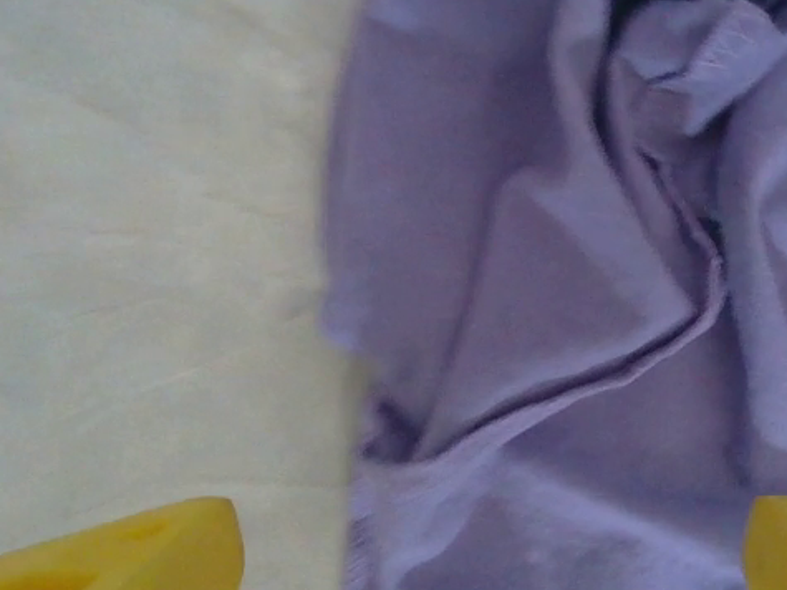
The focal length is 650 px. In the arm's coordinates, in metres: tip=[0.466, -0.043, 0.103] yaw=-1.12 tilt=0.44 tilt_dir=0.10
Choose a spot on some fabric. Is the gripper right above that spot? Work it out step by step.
Fabric: at (675, 237)
Going straight down, the gripper lands at: (450, 427)
Error right in the picture ~ 0.057 m
Error up in the picture ~ 0.044 m
Picture right, in the arm's axes = (cos(yaw), sin(yaw)) = (cos(-1.12), sin(-1.12)) = (0.436, -0.900)
Picture up, in the arm's axes = (-sin(yaw), cos(yaw)) = (0.900, 0.436)
Move = error right * picture right + error up * picture up = 0.057 * (0.436, -0.900) + 0.044 * (0.900, 0.436) = (0.064, -0.032) m
Goal = tip + move = (0.466, -0.043) + (0.064, -0.032) = (0.530, -0.075) m
Length of the move = sqrt(0.064**2 + (-0.032)**2) = 0.072 m
Lined up (within 0.02 m)? 0.072 >= 0.02, so no
